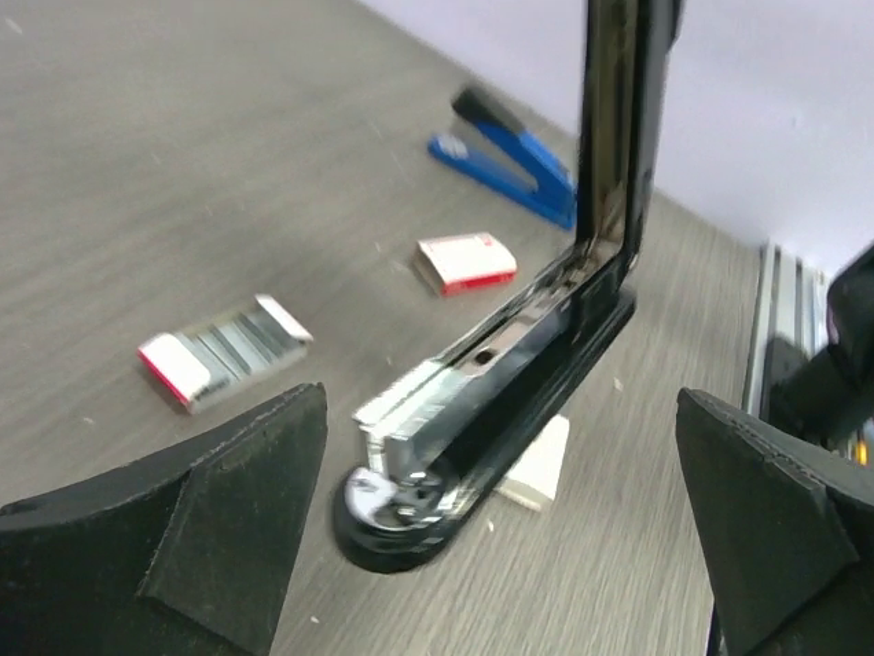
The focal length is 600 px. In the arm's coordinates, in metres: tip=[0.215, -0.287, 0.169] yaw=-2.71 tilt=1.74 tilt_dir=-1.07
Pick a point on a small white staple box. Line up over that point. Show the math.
Small white staple box: at (465, 263)
Where the gripper would land: (465, 461)
Offset right in the image ~ 0.019 m
Offset up in the image ~ 0.248 m
Image right, in the arm's axes = (cos(yaw), sin(yaw)) = (cos(-2.71), sin(-2.71)) = (-0.908, -0.418)
Image up, in the arm's axes = (-sin(yaw), cos(yaw)) = (0.418, -0.908)
Move = offset right * image right + offset up * image up = 0.019 * (-0.908, -0.418) + 0.248 * (0.418, -0.908) = (0.086, -0.233) m
New position = tip + move = (0.215, -0.287) + (0.086, -0.233) = (0.301, -0.520) m
Length of the move = sqrt(0.086**2 + (-0.233)**2) = 0.248 m
Lined up to begin with (within 0.02 m)? 0.248 >= 0.02, so no
